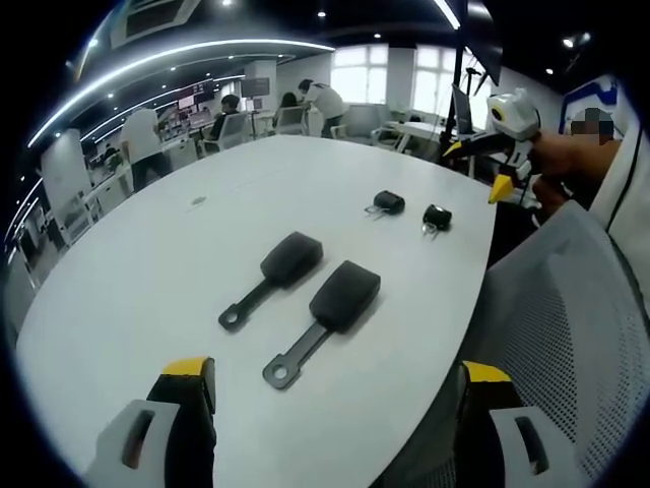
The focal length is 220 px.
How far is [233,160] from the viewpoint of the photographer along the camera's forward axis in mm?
642

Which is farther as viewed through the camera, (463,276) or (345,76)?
(345,76)

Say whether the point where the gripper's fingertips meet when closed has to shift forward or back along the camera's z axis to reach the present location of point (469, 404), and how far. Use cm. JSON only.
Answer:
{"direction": "back", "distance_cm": 5.6}

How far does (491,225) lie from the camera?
0.368m

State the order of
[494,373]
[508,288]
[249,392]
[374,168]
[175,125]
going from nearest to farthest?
[494,373]
[249,392]
[508,288]
[374,168]
[175,125]

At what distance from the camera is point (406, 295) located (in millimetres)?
242

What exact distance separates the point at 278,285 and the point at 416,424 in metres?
0.210

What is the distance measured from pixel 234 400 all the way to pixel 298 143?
2.817ft

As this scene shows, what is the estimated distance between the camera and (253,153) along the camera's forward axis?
690 millimetres

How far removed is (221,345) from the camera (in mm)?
187

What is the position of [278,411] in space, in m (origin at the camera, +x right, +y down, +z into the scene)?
(-0.047, 0.129, 0.146)

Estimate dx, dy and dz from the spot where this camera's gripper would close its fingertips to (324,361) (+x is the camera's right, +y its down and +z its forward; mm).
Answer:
(-12, 36, 68)

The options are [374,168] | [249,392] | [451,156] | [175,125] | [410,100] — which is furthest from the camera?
[410,100]

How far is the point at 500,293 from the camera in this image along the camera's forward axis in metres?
0.231

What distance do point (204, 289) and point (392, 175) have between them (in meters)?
0.490

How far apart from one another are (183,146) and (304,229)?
218.2cm

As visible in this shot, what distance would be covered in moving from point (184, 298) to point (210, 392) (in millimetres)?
200

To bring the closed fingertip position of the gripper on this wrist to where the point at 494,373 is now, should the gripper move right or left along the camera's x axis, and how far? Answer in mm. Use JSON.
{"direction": "right", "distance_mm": 74}

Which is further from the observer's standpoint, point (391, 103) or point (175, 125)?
point (391, 103)

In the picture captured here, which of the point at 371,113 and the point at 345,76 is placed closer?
the point at 371,113

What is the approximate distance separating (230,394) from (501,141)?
1.649ft

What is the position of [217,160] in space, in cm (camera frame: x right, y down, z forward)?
(-43.8, -37.3, 66.7)

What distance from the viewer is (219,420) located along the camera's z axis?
12.9 centimetres

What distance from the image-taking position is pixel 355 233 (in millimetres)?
326

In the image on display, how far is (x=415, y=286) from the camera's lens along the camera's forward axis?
0.252m

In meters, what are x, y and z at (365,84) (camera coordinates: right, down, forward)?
(0.662, -3.689, 3.436)

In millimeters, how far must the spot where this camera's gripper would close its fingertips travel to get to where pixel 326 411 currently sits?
78
